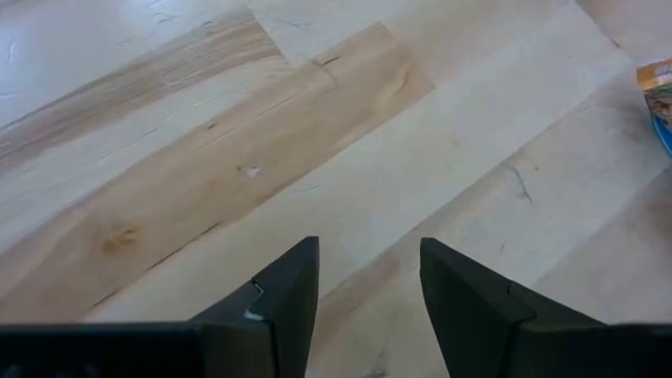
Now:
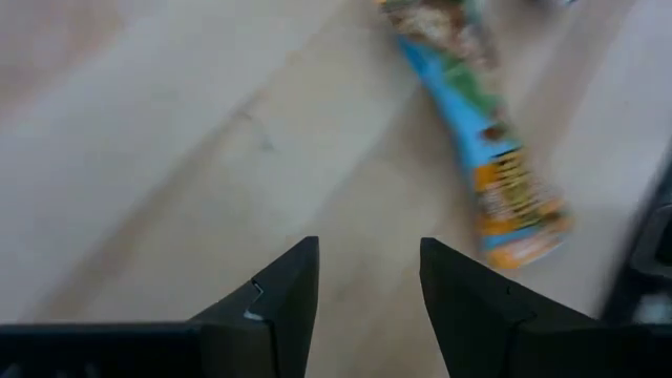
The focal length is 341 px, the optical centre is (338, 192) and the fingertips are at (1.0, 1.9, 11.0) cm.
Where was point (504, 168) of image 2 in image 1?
out of view
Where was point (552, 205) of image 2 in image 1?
out of view
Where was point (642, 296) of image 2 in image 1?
out of view
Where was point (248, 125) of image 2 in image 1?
[512, 176]
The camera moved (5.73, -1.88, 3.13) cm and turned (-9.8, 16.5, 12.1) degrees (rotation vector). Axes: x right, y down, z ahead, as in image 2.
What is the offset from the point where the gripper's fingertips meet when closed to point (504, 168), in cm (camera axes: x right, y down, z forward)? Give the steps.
In image 1: out of view, so can't triangulate
Estimated depth ≈ 13.3 cm
Right of the camera = (x - centre x) × depth / focal length = (504 - 338) × 13.3 / 341 = 6.5 cm
Down from the camera = (y - centre y) × depth / focal length = (168 - 192) × 13.3 / 341 = -0.9 cm
Offset = (right, down, depth) - fingertips = (6.5, -0.9, 13.3) - (1.0, 1.9, 11.0) = (5.5, -2.8, 2.3) cm
If I closed now, would that point be between the fingertips? no
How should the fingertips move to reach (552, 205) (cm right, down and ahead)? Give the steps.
In image 1: out of view, so can't triangulate
Estimated depth ≈ 13.9 cm
Right of the camera = (x - centre x) × depth / focal length = (552 - 338) × 13.9 / 341 = 8.7 cm
Down from the camera = (y - centre y) × depth / focal length = (205 - 192) × 13.9 / 341 = 0.5 cm
Offset = (right, down, depth) - fingertips = (8.7, 0.5, 13.9) - (1.0, 1.9, 11.0) = (7.7, -1.4, 2.9) cm
If I closed now, would that point be between the fingertips? no
